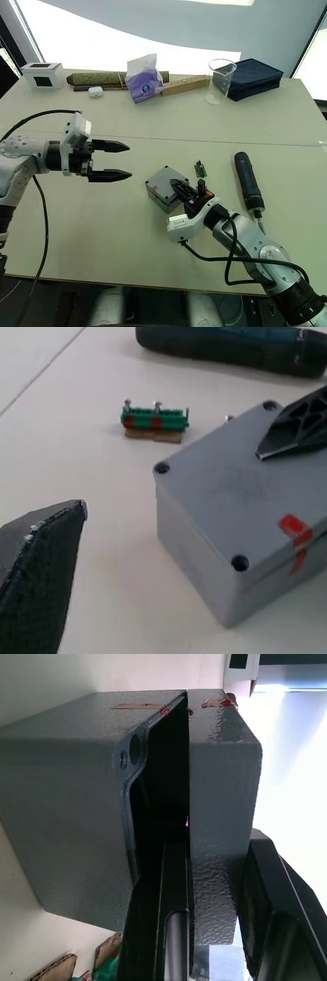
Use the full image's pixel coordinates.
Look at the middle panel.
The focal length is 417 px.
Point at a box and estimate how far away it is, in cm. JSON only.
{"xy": [253, 529], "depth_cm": 17.5}
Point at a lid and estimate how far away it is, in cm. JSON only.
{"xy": [253, 483], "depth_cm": 18.8}
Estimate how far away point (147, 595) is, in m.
0.220
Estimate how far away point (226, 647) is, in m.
0.205
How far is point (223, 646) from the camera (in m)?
0.206
